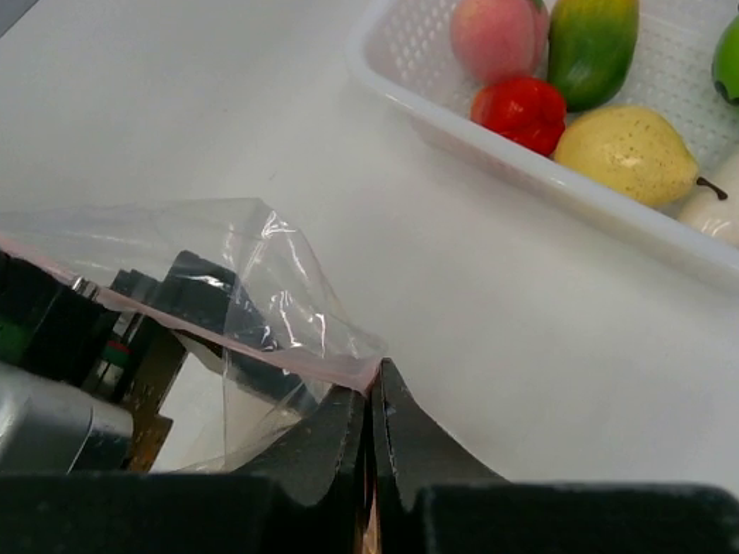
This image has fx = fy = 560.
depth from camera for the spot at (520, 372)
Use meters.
~0.383m

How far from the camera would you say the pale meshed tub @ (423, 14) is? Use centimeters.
~41.5cm

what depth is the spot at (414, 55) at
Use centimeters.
~42.6cm

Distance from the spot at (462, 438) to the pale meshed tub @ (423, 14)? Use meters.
~0.310m

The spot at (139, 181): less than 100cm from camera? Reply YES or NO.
YES

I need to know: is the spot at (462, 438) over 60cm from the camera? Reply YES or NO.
NO

